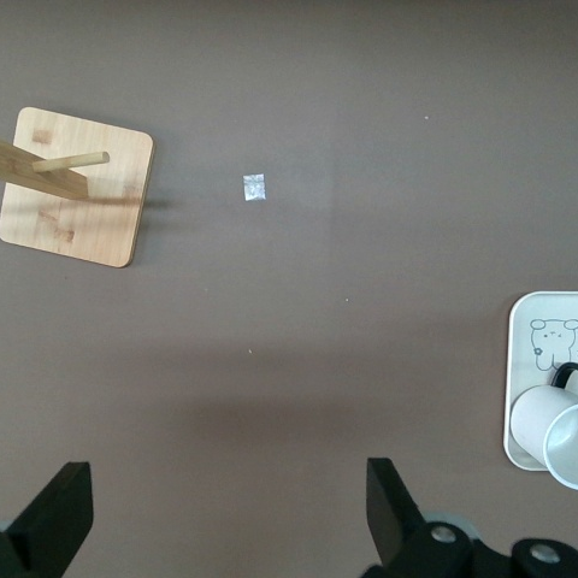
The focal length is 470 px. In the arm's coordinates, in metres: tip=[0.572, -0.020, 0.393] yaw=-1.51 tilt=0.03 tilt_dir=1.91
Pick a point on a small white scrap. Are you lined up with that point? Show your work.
Small white scrap: at (253, 181)
Where the gripper would land: (262, 314)
Error right in the picture ≈ -0.006 m
Error up in the picture ≈ 0.158 m
Picture right, in the arm's axes = (cos(yaw), sin(yaw)) = (cos(-1.51), sin(-1.51)) = (0.061, -0.998)
Picture up, in the arm's axes = (-sin(yaw), cos(yaw)) = (0.998, 0.061)
Move = error right × picture right + error up × picture up = -0.006 × (0.061, -0.998) + 0.158 × (0.998, 0.061) = (0.157, 0.016) m
Target = tip + move = (0.572, -0.020) + (0.157, 0.016) = (0.729, -0.004) m
Distance to move = √(0.157² + 0.016²) = 0.158 m
Lined up (within 0.02 m)? 0.158 ≥ 0.02, so no
